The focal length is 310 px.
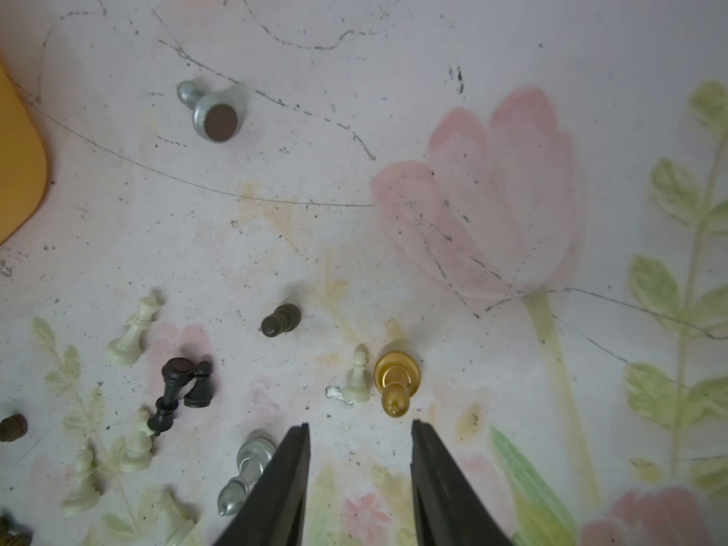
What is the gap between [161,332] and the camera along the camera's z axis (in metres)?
0.195

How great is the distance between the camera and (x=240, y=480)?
16.4 cm

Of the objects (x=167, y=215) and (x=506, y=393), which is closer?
(x=506, y=393)

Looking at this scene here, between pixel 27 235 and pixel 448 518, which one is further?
pixel 27 235

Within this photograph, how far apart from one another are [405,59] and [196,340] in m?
0.198

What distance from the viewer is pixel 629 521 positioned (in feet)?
0.540

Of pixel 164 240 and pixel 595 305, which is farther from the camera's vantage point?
pixel 164 240

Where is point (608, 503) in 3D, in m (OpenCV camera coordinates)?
(0.127, 0.112, 0.165)

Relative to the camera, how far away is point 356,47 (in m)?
0.167

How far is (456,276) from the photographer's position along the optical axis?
0.168 metres

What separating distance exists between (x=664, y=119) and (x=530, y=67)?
6.7 centimetres

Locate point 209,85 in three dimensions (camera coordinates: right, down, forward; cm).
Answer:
(-9.4, -10.6, 18.0)

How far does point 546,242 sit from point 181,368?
0.217 metres

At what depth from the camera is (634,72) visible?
150 mm

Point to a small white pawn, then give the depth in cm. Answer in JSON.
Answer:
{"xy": [359, 376], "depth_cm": 17.1}

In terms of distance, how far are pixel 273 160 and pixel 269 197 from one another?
2.0cm

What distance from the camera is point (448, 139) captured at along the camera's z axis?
0.164 metres

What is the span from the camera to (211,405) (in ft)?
0.636

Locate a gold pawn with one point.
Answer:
(397, 383)
